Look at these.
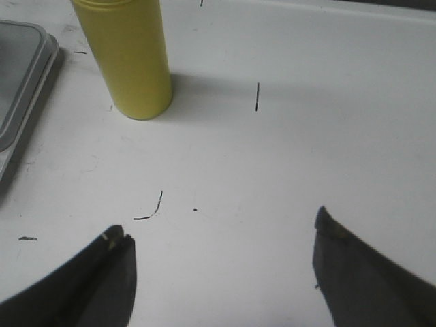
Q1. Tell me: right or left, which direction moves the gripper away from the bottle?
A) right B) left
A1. A

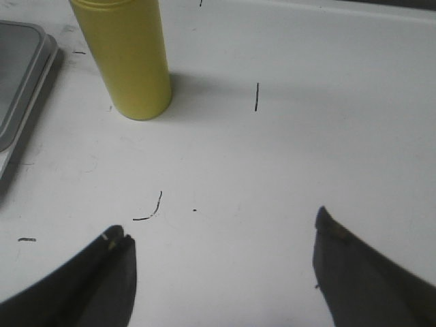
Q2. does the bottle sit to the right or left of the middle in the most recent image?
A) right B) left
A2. B

